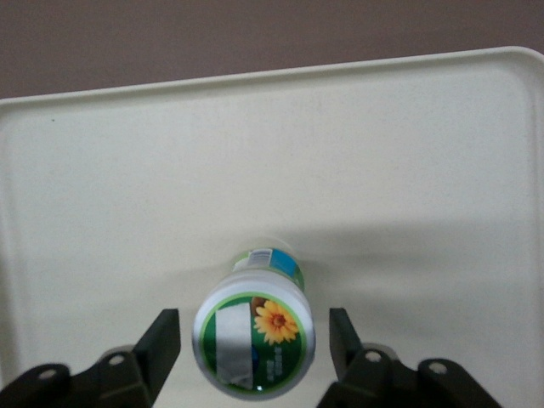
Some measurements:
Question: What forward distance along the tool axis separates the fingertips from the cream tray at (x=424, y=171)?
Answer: about 71 millimetres

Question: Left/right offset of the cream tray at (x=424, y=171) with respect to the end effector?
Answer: 108 millimetres right

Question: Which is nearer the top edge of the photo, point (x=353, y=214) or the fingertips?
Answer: point (x=353, y=214)

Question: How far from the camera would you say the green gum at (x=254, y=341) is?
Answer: about 144 millimetres

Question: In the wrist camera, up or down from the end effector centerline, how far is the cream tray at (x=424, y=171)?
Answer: 67 millimetres up

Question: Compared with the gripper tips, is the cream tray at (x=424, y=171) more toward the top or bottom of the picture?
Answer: top

